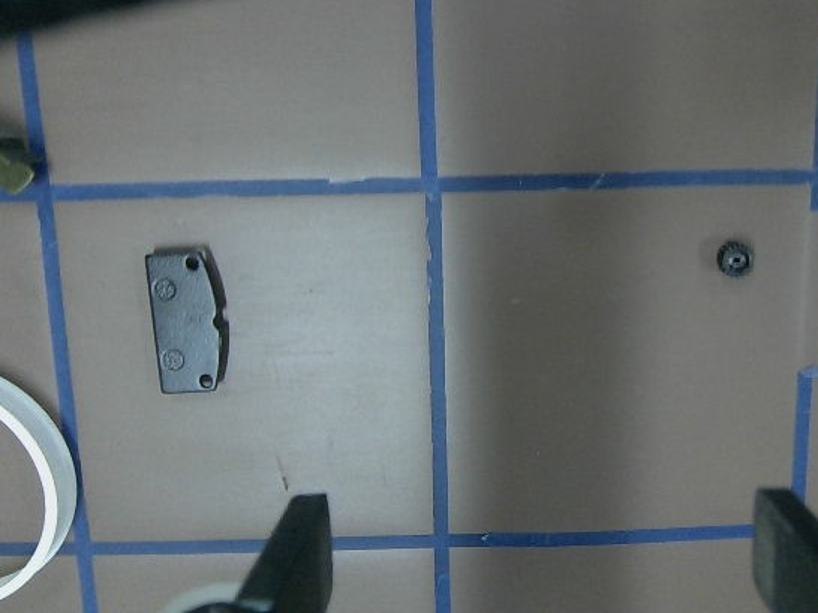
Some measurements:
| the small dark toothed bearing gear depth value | 43.9 cm |
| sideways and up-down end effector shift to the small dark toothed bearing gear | right: 14.4 cm and up: 2.5 cm |
